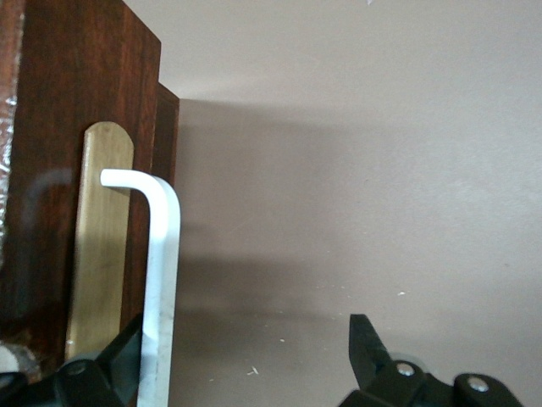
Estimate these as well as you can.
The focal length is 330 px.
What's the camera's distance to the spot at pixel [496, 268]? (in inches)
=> I'd say 9.2 inches.
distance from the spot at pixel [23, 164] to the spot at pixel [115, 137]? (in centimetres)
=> Somewhere around 4.4 centimetres.
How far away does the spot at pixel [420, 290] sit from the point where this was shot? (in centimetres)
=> Its depth is about 24.6 centimetres.
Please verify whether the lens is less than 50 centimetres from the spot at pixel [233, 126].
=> Yes.
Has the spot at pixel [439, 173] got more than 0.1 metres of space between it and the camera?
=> Yes.
